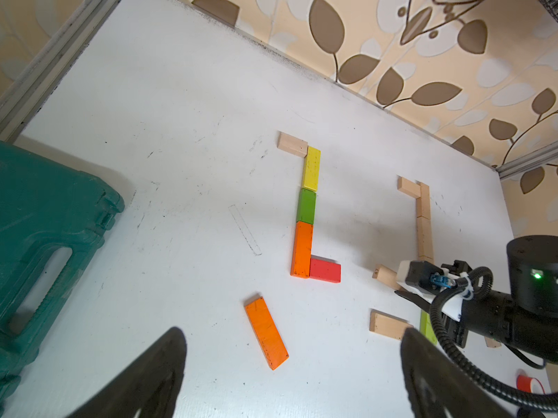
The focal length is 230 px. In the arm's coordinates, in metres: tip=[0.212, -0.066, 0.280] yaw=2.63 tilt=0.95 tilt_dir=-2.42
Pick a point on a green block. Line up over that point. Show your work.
Green block: pixel (307, 196)
Where the gripper would land: (211, 322)
Offset right in the picture ≈ 0.144 m
Offset up in the picture ≈ 0.199 m
Picture right, in the arm's axes = (cos(yaw), sin(yaw)) = (cos(2.63), sin(2.63)) = (-0.872, 0.490)
Picture up, in the arm's axes = (-sin(yaw), cos(yaw)) = (-0.490, -0.872)
Move = offset right · picture right + offset up · picture up = 0.144 · (-0.872, 0.490) + 0.199 · (-0.490, -0.872) = (-0.223, -0.103) m
New position = tip + move = (0.212, -0.066) + (-0.223, -0.103) = (-0.011, -0.169) m
Length of the move = √((-0.223)² + (-0.103)²) = 0.246 m
Lined up to begin with (within 0.02 m)? 0.246 ≥ 0.02, so no
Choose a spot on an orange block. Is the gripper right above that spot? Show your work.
Orange block: pixel (261, 319)
Where the gripper would land: (211, 322)
Offset right in the picture ≈ 0.068 m
Offset up in the picture ≈ 0.003 m
Picture right, in the arm's axes = (cos(yaw), sin(yaw)) = (cos(2.63), sin(2.63)) = (-0.872, 0.490)
Picture up, in the arm's axes = (-sin(yaw), cos(yaw)) = (-0.490, -0.872)
Move = offset right · picture right + offset up · picture up = 0.068 · (-0.872, 0.490) + 0.003 · (-0.490, -0.872) = (-0.061, 0.031) m
New position = tip + move = (0.212, -0.066) + (-0.061, 0.031) = (0.151, -0.035) m
Length of the move = √((-0.061)² + 0.031²) = 0.068 m
Lined up (within 0.02 m)? 0.068 ≥ 0.02, so no
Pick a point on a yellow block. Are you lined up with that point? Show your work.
Yellow block: pixel (312, 160)
Where the gripper would land: (211, 322)
Offset right in the picture ≈ 0.155 m
Offset up in the picture ≈ 0.275 m
Picture right, in the arm's axes = (cos(yaw), sin(yaw)) = (cos(2.63), sin(2.63)) = (-0.872, 0.490)
Picture up, in the arm's axes = (-sin(yaw), cos(yaw)) = (-0.490, -0.872)
Move = offset right · picture right + offset up · picture up = 0.155 · (-0.872, 0.490) + 0.275 · (-0.490, -0.872) = (-0.270, -0.164) m
New position = tip + move = (0.212, -0.066) + (-0.270, -0.164) = (-0.058, -0.230) m
Length of the move = √((-0.270)² + (-0.164)²) = 0.316 m
Lined up (within 0.02 m)? 0.316 ≥ 0.02, so no
